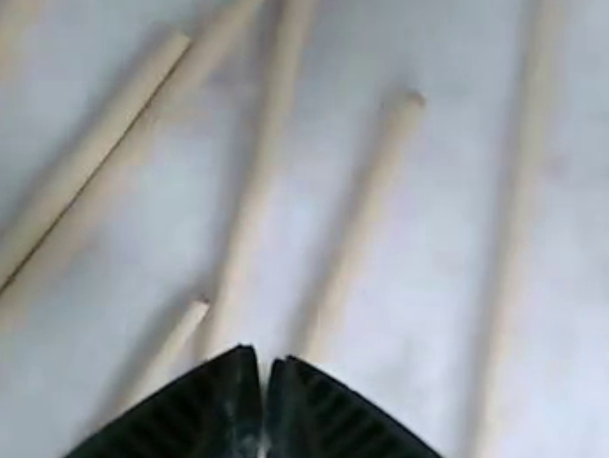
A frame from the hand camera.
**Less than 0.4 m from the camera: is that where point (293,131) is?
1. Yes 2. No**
1

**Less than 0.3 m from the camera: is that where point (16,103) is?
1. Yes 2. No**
1

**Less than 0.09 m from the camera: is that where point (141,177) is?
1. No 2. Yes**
1

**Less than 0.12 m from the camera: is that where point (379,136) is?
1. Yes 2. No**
2

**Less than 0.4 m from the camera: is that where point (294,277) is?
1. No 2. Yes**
2

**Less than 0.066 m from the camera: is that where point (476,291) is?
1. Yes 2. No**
2

